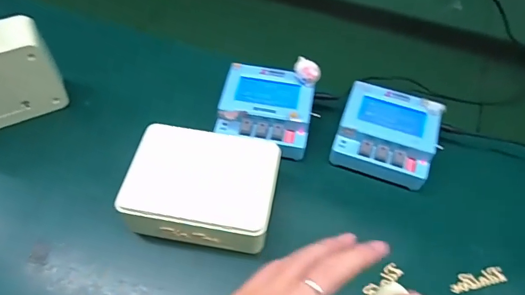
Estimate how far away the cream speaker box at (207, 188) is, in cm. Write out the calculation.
Opposite edges: (126, 173), (273, 200)
Actual span ≈ 15.2 cm
Apparent span = √((273 − 126)² + (200 − 173)²) = 149 px
Focal length ≈ 410 px
Depth = focal length × actual span / apparent span = 410 × 15.2 / 149 = 41.8 cm
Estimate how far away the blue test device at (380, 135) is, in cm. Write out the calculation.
Opposite edges: (342, 115), (439, 147)
Actual span ≈ 11.7 cm
Apparent span = √((439 − 342)² + (147 − 115)²) = 102 px
Depth = focal length × actual span / apparent span = 410 × 11.7 / 102 = 47.0 cm
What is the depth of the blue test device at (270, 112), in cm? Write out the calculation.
Opposite edges: (219, 98), (310, 119)
Actual span ≈ 10.9 cm
Apparent span = √((310 − 219)² + (119 − 98)²) = 93 px
Depth = focal length × actual span / apparent span = 410 × 10.9 / 93 = 48.1 cm
